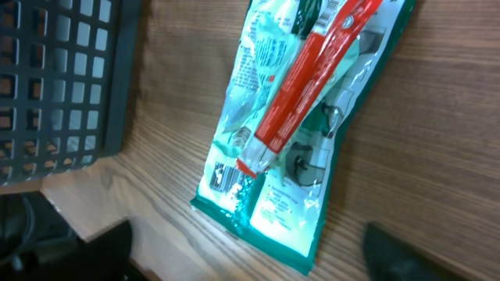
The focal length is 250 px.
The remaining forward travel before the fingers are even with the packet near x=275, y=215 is 11 cm.
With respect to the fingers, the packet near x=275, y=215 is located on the right.
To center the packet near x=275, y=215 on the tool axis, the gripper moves 2 cm right and 9 cm down.
